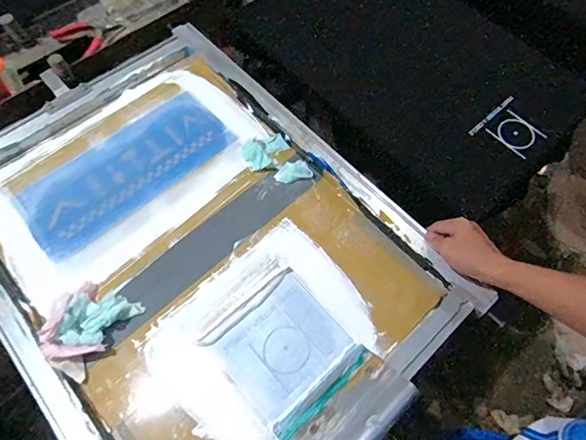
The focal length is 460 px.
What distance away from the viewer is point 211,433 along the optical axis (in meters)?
0.61

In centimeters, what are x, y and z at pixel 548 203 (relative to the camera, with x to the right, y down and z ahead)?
(93.1, -5.8, 159.8)

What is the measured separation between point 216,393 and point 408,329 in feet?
0.90

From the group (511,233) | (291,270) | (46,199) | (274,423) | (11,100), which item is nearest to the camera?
(274,423)

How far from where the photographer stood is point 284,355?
2.116ft

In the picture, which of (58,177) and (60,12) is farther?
(60,12)

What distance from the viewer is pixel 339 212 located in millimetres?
731

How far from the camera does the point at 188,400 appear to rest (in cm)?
63.0

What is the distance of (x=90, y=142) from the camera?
0.82 metres

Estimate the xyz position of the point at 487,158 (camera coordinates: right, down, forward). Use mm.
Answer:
(702, -222, 1585)

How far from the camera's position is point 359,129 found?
1430 millimetres

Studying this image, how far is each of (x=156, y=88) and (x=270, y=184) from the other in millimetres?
307

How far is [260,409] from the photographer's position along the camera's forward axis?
0.62m

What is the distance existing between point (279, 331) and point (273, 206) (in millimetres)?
202

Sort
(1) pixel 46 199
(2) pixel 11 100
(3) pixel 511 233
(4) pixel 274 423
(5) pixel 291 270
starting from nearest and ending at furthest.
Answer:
(4) pixel 274 423 < (5) pixel 291 270 < (1) pixel 46 199 < (2) pixel 11 100 < (3) pixel 511 233

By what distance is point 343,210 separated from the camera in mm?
731

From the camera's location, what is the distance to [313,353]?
0.64m

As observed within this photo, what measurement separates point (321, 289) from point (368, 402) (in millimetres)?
178

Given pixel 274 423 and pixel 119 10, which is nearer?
pixel 274 423

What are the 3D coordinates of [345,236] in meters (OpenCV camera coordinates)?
(0.083, 0.025, 0.714)

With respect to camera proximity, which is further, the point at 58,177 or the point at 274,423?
the point at 58,177

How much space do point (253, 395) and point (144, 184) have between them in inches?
15.23

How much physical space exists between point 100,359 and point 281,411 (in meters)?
0.25
